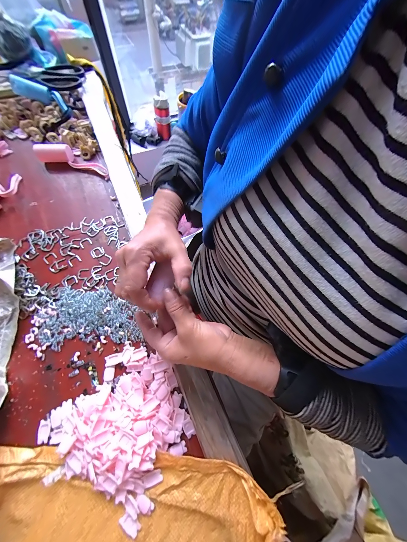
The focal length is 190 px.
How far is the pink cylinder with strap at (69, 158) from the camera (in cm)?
39.4
